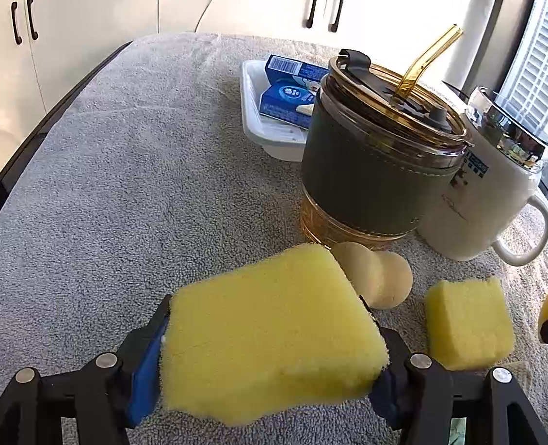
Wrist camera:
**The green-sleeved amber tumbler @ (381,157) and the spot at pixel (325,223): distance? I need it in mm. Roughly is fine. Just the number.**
60

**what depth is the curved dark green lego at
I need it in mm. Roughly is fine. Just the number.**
Not in frame

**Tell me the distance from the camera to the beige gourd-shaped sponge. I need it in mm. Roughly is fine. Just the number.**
151

